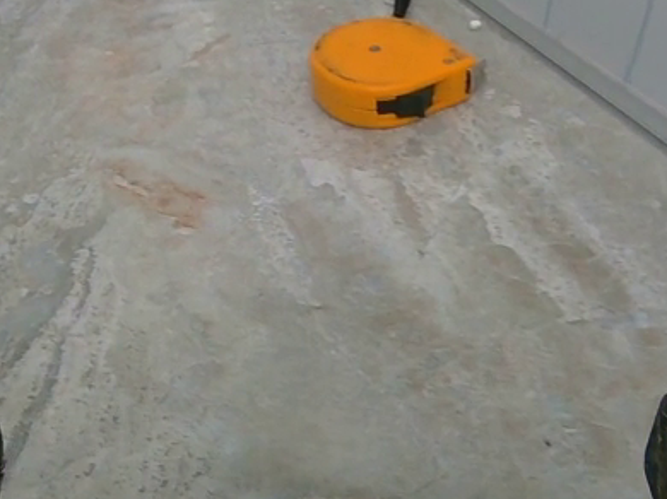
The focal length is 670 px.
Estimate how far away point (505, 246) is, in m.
0.22
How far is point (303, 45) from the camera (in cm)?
32.8
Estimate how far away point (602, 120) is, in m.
0.27
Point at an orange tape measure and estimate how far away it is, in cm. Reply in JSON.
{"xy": [390, 72], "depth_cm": 26.7}
